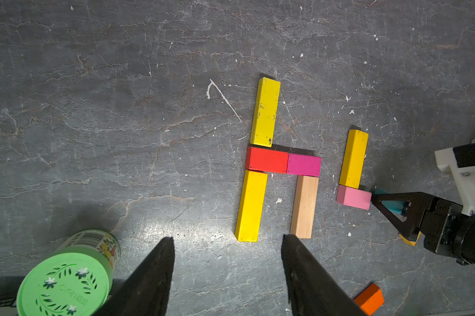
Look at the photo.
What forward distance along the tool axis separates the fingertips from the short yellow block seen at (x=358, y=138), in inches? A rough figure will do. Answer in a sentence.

Along the tool axis, the short yellow block seen at (x=358, y=138) sits beyond the tool tip by 9 in.

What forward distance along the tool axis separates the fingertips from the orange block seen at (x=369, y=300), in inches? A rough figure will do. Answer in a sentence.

Along the tool axis, the orange block seen at (x=369, y=300) sits beyond the tool tip by 4 in.

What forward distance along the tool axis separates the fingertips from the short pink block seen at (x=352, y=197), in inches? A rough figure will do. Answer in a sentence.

Along the tool axis, the short pink block seen at (x=352, y=197) sits beyond the tool tip by 7 in.

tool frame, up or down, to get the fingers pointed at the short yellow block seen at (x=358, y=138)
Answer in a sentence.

In the gripper frame, the vertical direction toward the short yellow block seen at (x=358, y=138) is down.

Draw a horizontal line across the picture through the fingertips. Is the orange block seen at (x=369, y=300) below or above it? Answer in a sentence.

The orange block seen at (x=369, y=300) appears below the fingertips in the picture.

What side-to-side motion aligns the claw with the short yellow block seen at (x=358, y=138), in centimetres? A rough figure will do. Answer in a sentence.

For the fingers to line up with the short yellow block seen at (x=358, y=138), the hand should shift 22 cm to the right.

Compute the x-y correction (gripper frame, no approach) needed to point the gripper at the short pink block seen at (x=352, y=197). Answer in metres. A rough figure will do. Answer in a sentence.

To center the short pink block seen at (x=352, y=197) on the tool axis, the gripper moves 0.21 m to the right and 0.13 m down.

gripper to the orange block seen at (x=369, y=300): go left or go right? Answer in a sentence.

From the hand's current position, the orange block seen at (x=369, y=300) is to the right.

